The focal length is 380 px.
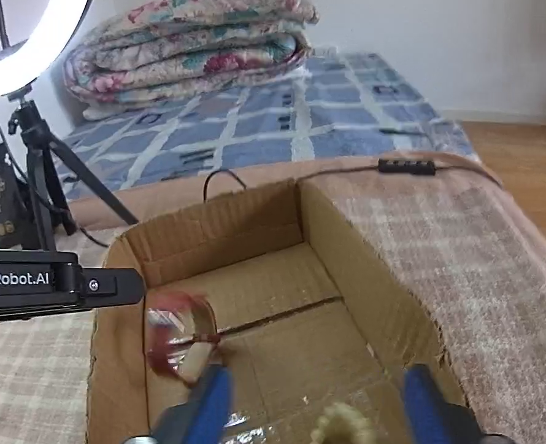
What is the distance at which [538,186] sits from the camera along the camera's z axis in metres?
0.971

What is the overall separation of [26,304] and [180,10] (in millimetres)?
993

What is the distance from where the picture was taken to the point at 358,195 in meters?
0.396

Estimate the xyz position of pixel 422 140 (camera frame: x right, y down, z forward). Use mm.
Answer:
(228, -131, 545)

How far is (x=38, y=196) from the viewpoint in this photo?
332 mm

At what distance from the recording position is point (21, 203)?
1.326ft

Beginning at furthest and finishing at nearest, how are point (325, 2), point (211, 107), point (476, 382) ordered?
1. point (325, 2)
2. point (211, 107)
3. point (476, 382)

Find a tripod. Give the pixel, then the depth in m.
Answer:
[40,134], 0.328 m

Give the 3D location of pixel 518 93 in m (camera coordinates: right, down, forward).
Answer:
(1.056, -0.619, 1.357)

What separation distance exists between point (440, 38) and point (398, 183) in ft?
4.111

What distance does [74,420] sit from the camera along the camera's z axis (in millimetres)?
216

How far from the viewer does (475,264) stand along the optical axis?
0.276 meters

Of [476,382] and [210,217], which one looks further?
[210,217]

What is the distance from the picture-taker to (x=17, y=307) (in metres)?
0.103

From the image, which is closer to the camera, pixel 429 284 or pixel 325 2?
pixel 429 284

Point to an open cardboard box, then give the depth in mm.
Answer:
[375, 284], 218 mm

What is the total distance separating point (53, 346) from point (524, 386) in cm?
36.7

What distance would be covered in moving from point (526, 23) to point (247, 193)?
1.603m

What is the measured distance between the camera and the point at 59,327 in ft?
0.983
